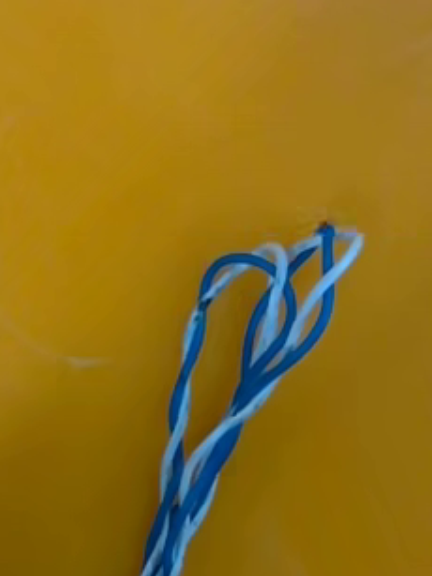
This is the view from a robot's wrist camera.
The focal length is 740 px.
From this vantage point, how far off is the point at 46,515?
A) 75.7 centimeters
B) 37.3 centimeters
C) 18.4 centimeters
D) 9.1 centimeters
D
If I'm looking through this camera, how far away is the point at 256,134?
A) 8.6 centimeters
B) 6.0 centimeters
A
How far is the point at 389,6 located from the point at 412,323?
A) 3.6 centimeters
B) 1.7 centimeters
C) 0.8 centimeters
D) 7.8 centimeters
A
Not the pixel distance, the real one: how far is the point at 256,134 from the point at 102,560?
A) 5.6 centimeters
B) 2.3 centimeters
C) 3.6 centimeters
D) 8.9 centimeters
A
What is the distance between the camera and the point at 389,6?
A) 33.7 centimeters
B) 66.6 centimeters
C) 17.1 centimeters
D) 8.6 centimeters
D
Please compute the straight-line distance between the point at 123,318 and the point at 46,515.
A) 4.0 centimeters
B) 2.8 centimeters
B
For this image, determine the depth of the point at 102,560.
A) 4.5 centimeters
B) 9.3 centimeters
B
